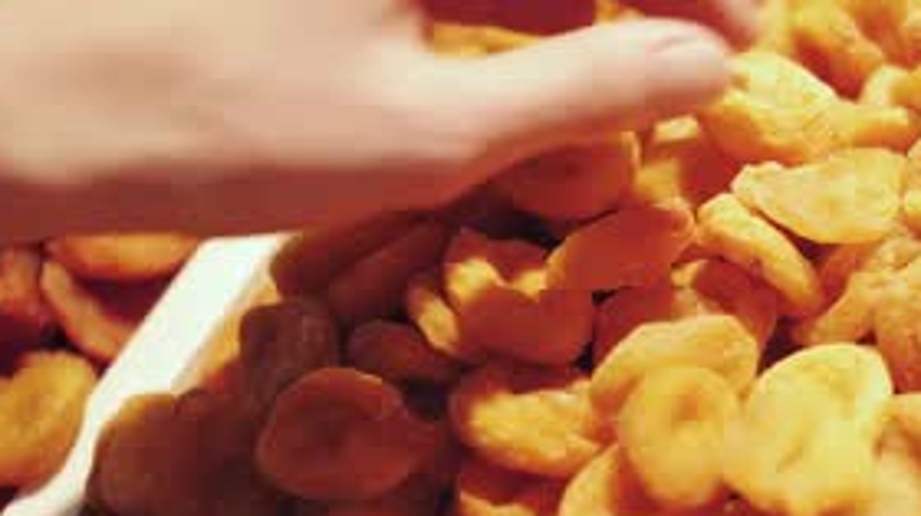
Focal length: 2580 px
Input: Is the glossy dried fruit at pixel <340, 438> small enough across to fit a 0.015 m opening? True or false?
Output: False.
